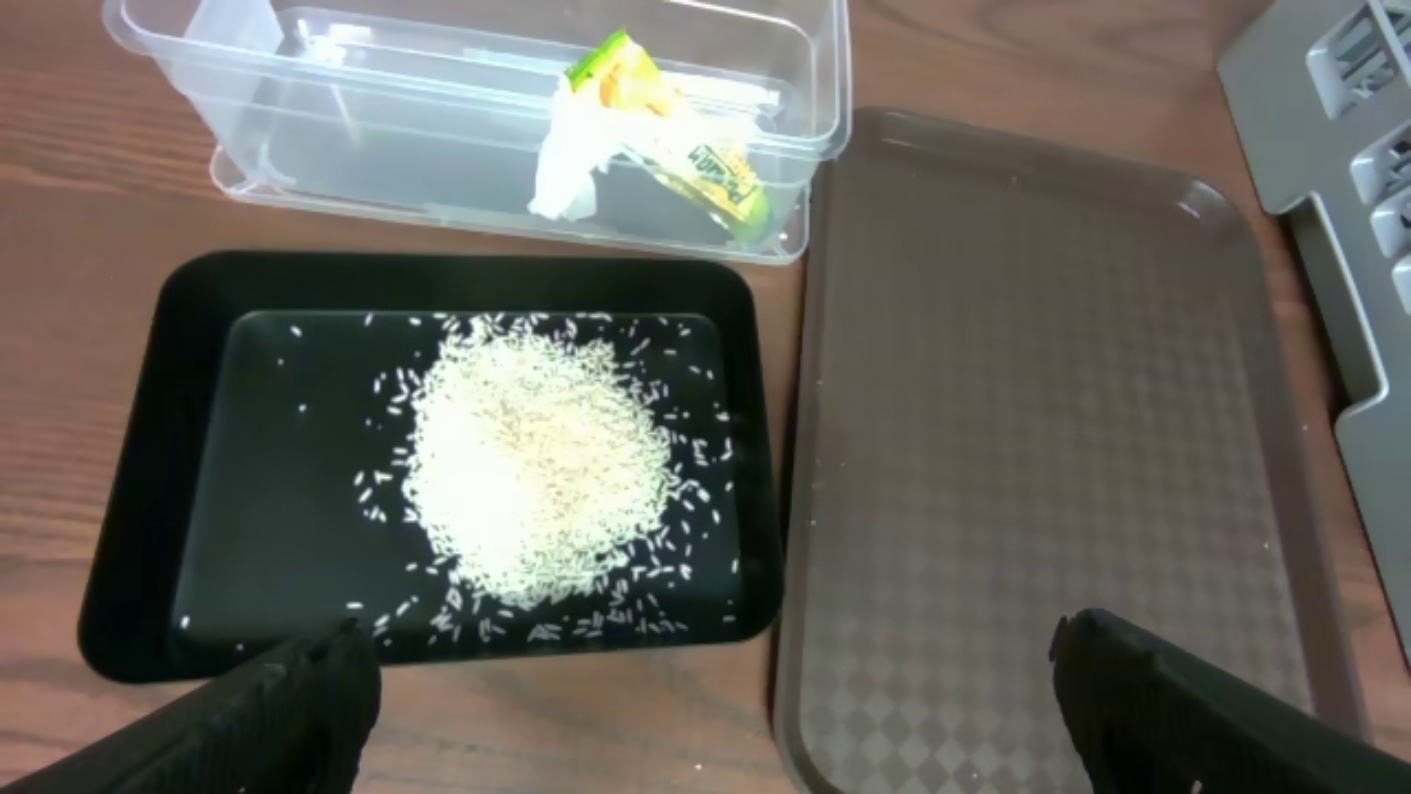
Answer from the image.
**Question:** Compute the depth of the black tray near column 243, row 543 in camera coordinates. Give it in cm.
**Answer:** 31.4

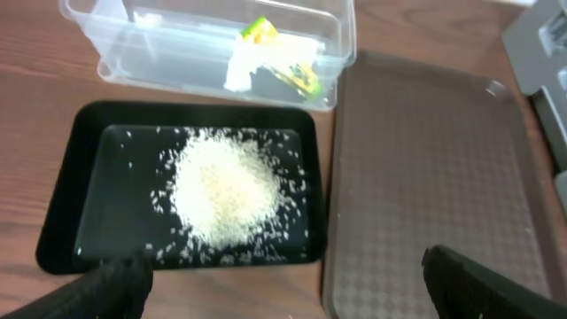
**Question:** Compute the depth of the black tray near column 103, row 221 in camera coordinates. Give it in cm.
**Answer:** 30.5

